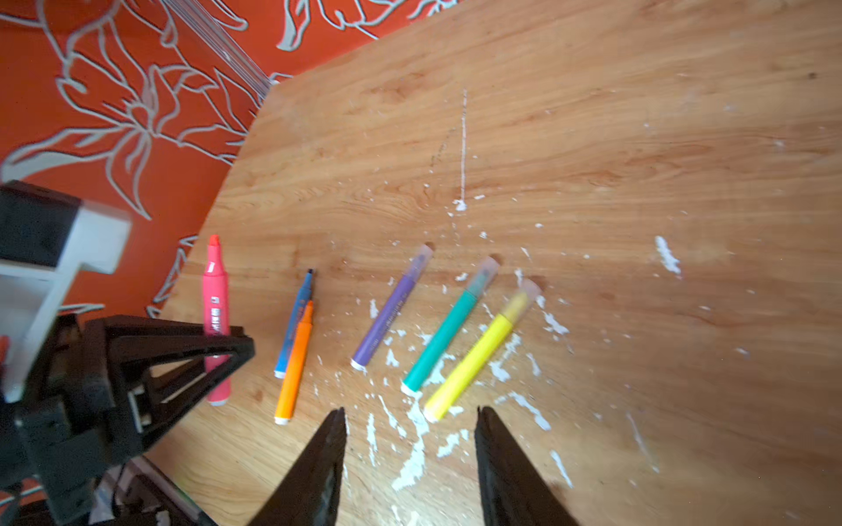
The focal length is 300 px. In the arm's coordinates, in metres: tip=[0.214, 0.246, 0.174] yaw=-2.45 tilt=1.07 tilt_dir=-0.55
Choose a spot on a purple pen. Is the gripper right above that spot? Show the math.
Purple pen: pixel (408, 282)
Where the gripper would land: (519, 426)
Offset right in the picture ~ -0.083 m
Offset up in the picture ~ 0.121 m
Picture right, in the arm's axes = (cos(yaw), sin(yaw)) = (cos(-2.45), sin(-2.45)) = (-0.770, -0.638)
Picture up, in the arm's axes = (-sin(yaw), cos(yaw)) = (0.638, -0.770)
Move = offset right * picture right + offset up * picture up = -0.083 * (-0.770, -0.638) + 0.121 * (0.638, -0.770) = (0.141, -0.040) m
Goal = tip + move = (0.214, 0.246) + (0.141, -0.040) = (0.355, 0.206) m
Distance to move = sqrt(0.141**2 + (-0.040)**2) = 0.147 m
Lined up (within 0.02 m)? 0.147 >= 0.02, so no
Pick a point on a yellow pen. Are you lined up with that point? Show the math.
Yellow pen: pixel (463, 375)
Where the gripper would land: (519, 426)
Offset right in the picture ~ -0.033 m
Offset up in the picture ~ 0.034 m
Picture right, in the arm's axes = (cos(yaw), sin(yaw)) = (cos(-2.45), sin(-2.45)) = (-0.770, -0.638)
Picture up, in the arm's axes = (-sin(yaw), cos(yaw)) = (0.638, -0.770)
Move = offset right * picture right + offset up * picture up = -0.033 * (-0.770, -0.638) + 0.034 * (0.638, -0.770) = (0.047, -0.005) m
Goal = tip + move = (0.214, 0.246) + (0.047, -0.005) = (0.261, 0.241) m
Distance to move = sqrt(0.047**2 + (-0.005)**2) = 0.047 m
Lined up (within 0.02 m)? 0.047 >= 0.02, so no
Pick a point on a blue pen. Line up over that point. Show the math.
Blue pen: pixel (305, 293)
Where the gripper would land: (519, 426)
Offset right in the picture ~ -0.228 m
Offset up in the picture ~ 0.138 m
Picture right, in the arm's axes = (cos(yaw), sin(yaw)) = (cos(-2.45), sin(-2.45)) = (-0.770, -0.638)
Picture up, in the arm's axes = (-sin(yaw), cos(yaw)) = (0.638, -0.770)
Move = offset right * picture right + offset up * picture up = -0.228 * (-0.770, -0.638) + 0.138 * (0.638, -0.770) = (0.264, 0.039) m
Goal = tip + move = (0.214, 0.246) + (0.264, 0.039) = (0.478, 0.285) m
Distance to move = sqrt(0.264**2 + 0.039**2) = 0.267 m
Already lined up (within 0.02 m)? 0.267 >= 0.02, so no
